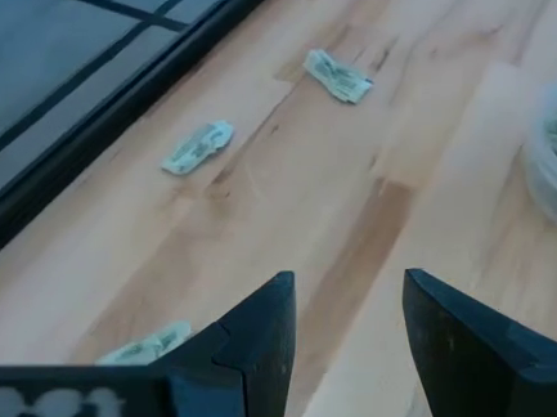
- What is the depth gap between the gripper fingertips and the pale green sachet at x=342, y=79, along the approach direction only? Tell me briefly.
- Around 248 mm forward.
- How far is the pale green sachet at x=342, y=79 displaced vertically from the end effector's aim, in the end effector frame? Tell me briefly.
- Should be 45 mm up.
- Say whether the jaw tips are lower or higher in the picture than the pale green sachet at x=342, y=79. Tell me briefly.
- The jaw tips are lower in the picture.
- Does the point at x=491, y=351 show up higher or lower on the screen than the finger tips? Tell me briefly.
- The point at x=491, y=351 is lower in the photo.
